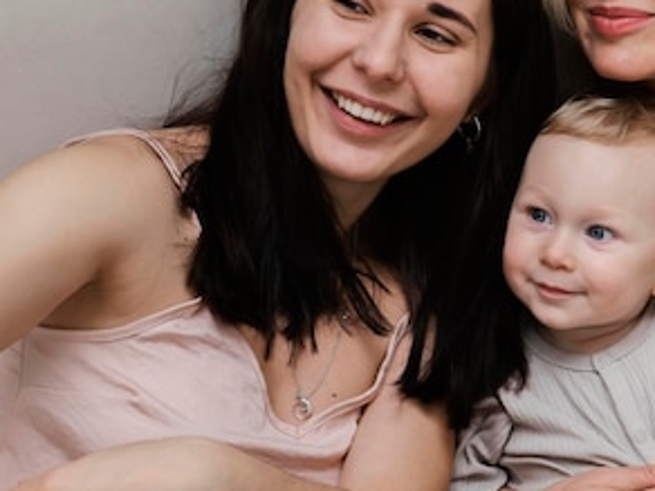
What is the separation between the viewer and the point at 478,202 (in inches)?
62.7

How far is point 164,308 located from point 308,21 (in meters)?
0.26

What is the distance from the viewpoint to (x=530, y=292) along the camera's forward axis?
5.03ft

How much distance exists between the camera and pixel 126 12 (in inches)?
64.9

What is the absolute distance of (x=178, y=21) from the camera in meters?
1.67

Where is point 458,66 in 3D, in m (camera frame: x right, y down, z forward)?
(0.11, -0.15, 1.48)

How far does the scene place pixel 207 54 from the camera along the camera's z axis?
66.3 inches

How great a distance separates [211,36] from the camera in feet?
5.54

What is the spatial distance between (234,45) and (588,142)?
370 millimetres

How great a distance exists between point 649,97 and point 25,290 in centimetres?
65

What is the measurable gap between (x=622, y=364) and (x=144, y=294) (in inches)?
16.9

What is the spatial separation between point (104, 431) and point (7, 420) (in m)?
0.09

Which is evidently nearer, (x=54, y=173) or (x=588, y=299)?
(x=54, y=173)

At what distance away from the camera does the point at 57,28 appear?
5.31 ft

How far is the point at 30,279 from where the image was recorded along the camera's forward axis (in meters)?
1.21

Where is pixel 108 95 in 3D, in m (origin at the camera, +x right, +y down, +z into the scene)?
(-0.20, -0.14, 1.65)

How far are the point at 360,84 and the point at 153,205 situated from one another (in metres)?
0.19

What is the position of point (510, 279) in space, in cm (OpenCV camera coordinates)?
(16, 3, 155)

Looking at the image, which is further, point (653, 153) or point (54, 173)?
point (653, 153)

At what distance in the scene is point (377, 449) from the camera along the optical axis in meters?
1.50
